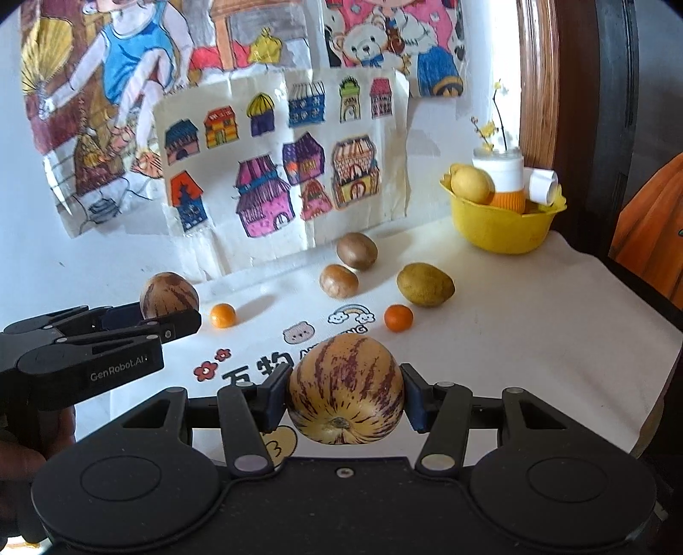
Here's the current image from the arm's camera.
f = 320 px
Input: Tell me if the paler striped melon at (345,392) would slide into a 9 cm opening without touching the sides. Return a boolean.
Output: true
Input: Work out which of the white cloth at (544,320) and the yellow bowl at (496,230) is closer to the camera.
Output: the white cloth
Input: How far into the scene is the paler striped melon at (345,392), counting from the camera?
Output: about 10.9 cm
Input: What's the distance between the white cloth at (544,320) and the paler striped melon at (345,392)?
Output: about 35.7 cm
